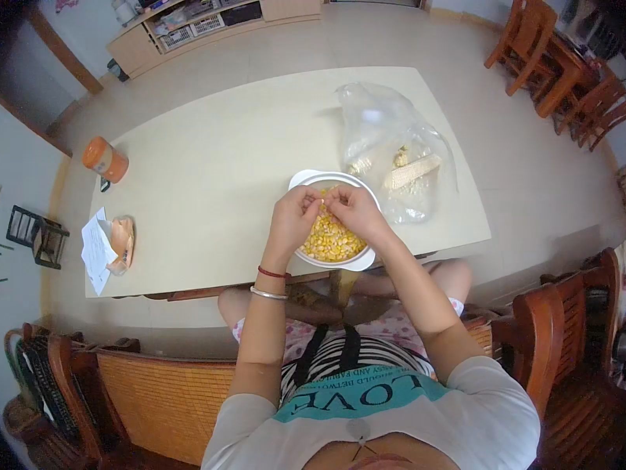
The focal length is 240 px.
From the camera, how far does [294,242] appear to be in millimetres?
366

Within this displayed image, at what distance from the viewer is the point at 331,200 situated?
39.1cm

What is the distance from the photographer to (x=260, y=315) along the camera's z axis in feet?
1.130

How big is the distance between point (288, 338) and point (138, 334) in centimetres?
87.5

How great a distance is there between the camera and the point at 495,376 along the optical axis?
186 mm

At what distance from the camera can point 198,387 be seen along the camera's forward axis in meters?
0.584

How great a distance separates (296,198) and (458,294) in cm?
50.6

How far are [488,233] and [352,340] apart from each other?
1.336 ft

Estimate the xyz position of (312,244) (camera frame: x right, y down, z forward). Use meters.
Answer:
(-0.001, 0.017, 0.435)

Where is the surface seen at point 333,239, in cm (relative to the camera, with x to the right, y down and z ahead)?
(3.8, 0.8, 43.5)

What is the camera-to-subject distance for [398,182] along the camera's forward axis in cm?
49.2

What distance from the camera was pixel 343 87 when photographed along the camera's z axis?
396 millimetres

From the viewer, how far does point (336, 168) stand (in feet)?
1.836

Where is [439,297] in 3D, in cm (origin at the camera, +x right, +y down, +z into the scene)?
(19.8, 9.6, 33.1)

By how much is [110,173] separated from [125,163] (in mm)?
63

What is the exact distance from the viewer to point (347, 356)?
35.8cm
